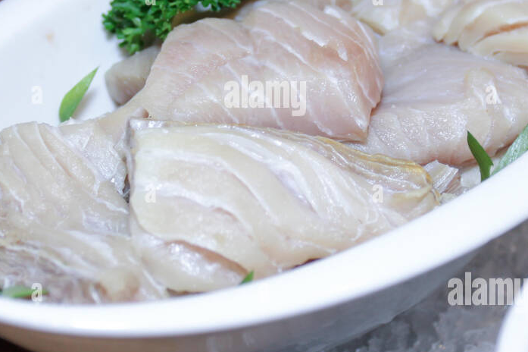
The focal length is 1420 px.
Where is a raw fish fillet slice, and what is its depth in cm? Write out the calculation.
Location: (256, 200)
Endpoints: (129, 202), (433, 194)
Size in pixels = sqrt((433 - 129)^2 + (202 - 194)^2) = 304 px
Physical size ≈ 9.4 cm
Depth = focal length * physical size / size in pixels = 1420 * 9.4 / 304 = 43.9 cm
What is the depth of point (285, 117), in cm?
48.4
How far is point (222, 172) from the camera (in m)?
0.44
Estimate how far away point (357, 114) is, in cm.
48.2
